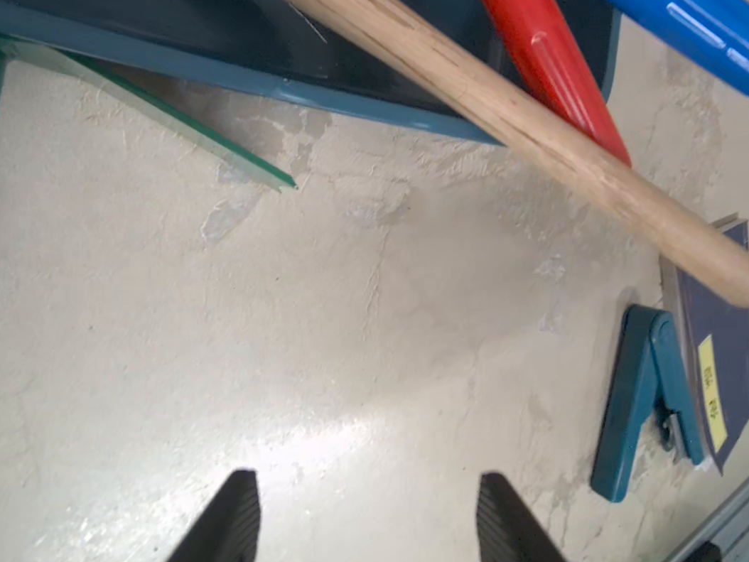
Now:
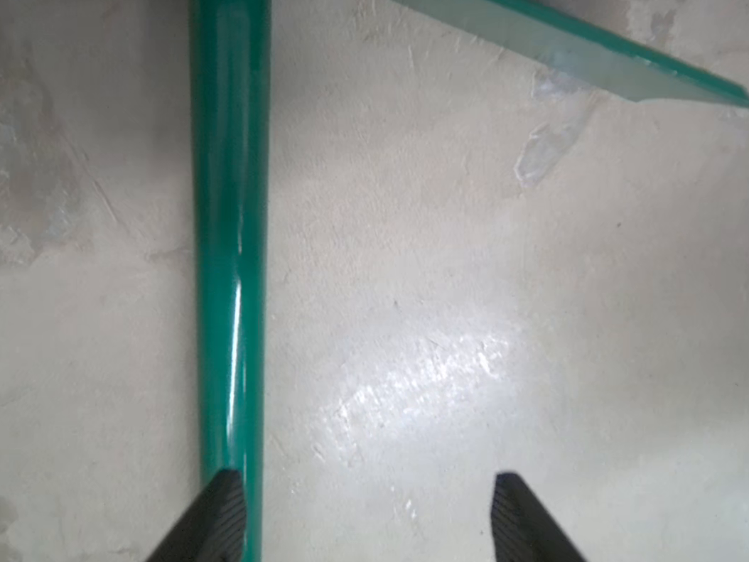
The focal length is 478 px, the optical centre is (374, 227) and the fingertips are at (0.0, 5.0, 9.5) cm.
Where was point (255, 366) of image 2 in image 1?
out of view
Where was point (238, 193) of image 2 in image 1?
out of view
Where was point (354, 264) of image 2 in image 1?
[54, 291]
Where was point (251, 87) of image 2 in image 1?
out of view
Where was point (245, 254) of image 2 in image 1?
out of view
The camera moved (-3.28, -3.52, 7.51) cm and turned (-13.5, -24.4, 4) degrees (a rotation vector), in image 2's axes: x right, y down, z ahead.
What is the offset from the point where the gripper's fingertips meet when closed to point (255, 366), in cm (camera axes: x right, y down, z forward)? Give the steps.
In image 1: out of view, so can't triangulate
Estimated depth ≈ 15.7 cm
Right of the camera ≈ -3.9 cm
Down from the camera ≈ 4.3 cm
Offset = (right, down, depth) - fingertips = (-3.9, 4.3, 15.7) - (0.0, 5.0, 9.5) = (-3.9, -0.7, 6.2) cm
Between the fingers? no
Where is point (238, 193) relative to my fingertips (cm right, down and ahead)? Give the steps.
In image 1: out of view, so can't triangulate
Estimated depth ≈ 14.1 cm
Right of the camera = (x - centre x) × depth / focal length = (238 - 374) × 14.1 / 478 = -4.0 cm
Down from the camera = (y - centre y) × depth / focal length = (193 - 227) × 14.1 / 478 = -1.0 cm
Offset = (right, down, depth) - fingertips = (-4.0, -1.0, 14.1) - (0.0, 5.0, 9.5) = (-4.0, -6.0, 4.6) cm
Between the fingers? no
